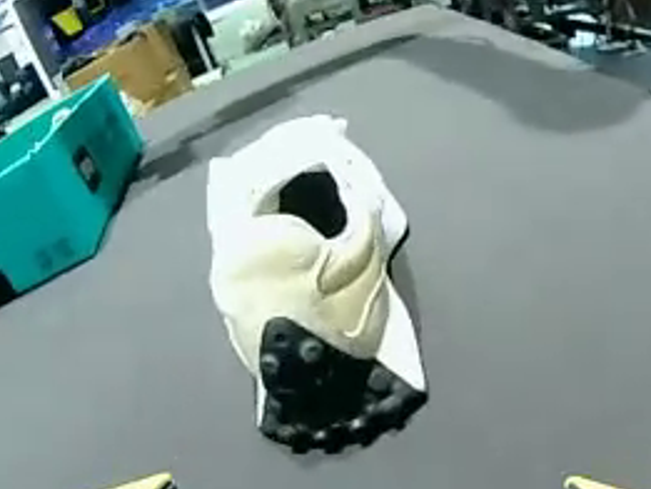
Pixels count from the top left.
what depth is the shoe at (308,288) at
Answer:
21.4 centimetres
The surface at (6,111) is how far from the camera?
Answer:
540.0 centimetres
I'd like the distance from the camera to the surface at (574,18).
Answer:
268.0 centimetres
Is the separation between the surface at (108,61) and the camera under 180 centimetres?
Answer:
no
The surface at (430,78) closer than 50 centimetres to the lens?
Answer:
no
Need depth of the surface at (487,116) from the camera.
Answer:
50.2 centimetres
Camera distance of the surface at (23,445)?
Answer:
35.0 centimetres
What's the camera depth reading for the surface at (73,417)?
Answer:
35.5 centimetres
